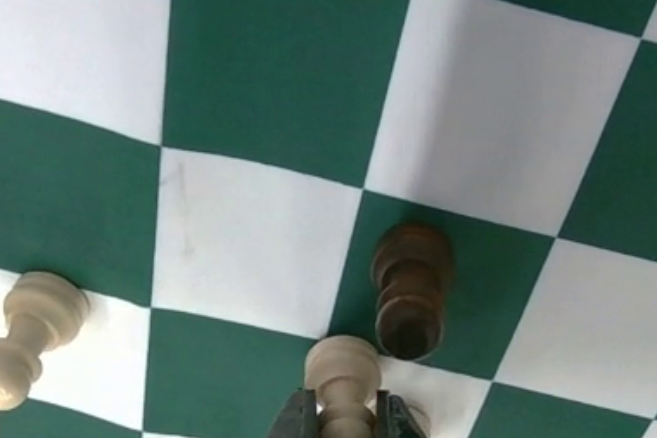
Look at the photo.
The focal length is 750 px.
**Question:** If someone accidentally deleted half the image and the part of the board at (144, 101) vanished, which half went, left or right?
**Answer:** left

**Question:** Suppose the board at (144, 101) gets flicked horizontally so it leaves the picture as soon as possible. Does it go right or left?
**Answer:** left

